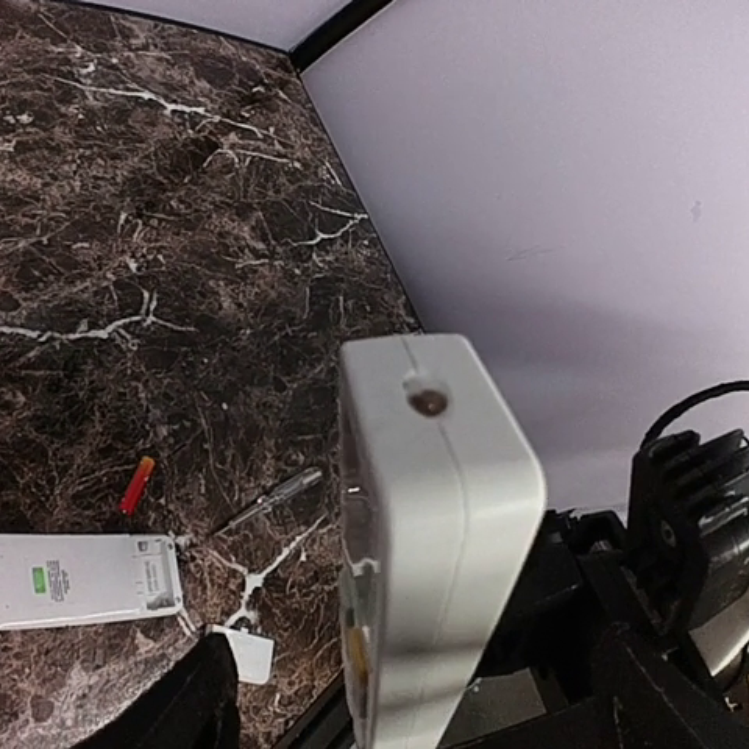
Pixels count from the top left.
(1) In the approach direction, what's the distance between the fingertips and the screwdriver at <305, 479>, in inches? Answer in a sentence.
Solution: The approach-axis offset between the TCP and the screwdriver at <305, 479> is 12.2 inches.
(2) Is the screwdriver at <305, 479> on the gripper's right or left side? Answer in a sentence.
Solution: For alignment with the screwdriver at <305, 479>, the direction of travel is left.
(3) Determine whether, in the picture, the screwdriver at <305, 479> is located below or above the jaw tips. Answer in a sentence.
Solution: In the picture, the screwdriver at <305, 479> is above the jaw tips.
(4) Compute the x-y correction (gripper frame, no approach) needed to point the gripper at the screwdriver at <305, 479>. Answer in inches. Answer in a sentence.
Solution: Move the gripper 3.5 inches to the left and 6.9 inches down.
